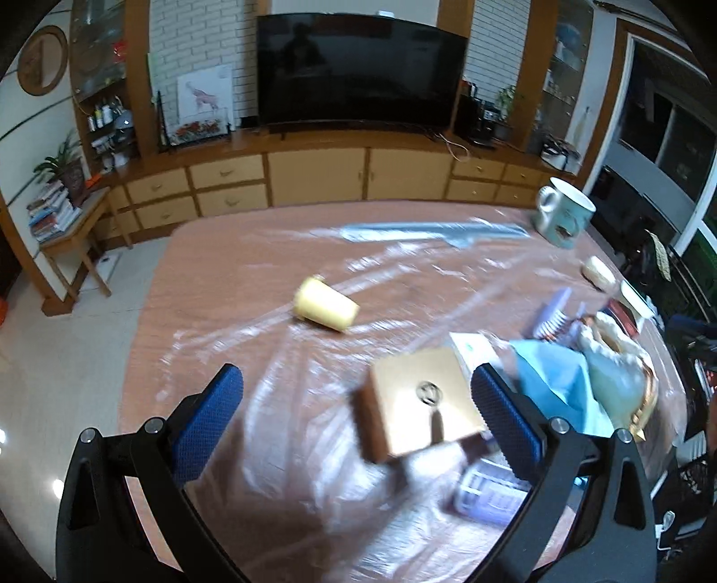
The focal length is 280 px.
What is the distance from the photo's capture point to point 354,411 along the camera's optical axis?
16.8cm

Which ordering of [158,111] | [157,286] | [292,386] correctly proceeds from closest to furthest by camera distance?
1. [292,386]
2. [157,286]
3. [158,111]

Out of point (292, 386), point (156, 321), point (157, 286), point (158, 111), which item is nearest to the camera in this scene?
point (292, 386)

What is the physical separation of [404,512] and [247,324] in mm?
177

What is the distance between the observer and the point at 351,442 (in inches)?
6.05

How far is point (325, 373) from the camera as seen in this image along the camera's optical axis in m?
0.185

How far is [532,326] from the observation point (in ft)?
0.735

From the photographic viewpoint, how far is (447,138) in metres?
1.585

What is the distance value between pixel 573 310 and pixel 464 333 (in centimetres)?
17.4

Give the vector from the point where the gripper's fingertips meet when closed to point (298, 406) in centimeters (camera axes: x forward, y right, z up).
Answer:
(3.7, -3.7, -3.9)

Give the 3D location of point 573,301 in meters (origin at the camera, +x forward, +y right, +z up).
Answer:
(0.253, 0.260, -0.009)

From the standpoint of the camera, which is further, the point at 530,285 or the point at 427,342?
the point at 530,285

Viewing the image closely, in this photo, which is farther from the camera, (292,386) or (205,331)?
(205,331)

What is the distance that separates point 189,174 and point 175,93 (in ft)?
2.387

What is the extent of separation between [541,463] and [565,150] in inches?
103.77

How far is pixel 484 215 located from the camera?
1.140 feet

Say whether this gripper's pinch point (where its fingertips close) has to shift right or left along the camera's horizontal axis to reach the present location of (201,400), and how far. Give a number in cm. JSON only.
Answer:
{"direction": "left", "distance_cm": 5.1}

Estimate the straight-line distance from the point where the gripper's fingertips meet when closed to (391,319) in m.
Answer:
0.095

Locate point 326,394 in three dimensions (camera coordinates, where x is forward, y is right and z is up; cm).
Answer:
(17.5, -1.9, -6.8)

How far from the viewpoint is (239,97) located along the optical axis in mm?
1381

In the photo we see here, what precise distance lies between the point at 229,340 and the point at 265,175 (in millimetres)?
1457

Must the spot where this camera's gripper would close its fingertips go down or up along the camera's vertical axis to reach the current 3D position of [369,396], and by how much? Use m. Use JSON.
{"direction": "down", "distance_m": 0.025}

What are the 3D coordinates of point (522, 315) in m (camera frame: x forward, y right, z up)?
(0.232, 0.162, -0.022)

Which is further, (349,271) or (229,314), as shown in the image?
(349,271)

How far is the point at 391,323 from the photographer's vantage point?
0.218 metres

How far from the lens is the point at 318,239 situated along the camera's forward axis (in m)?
0.280

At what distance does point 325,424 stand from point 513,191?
7.476 feet
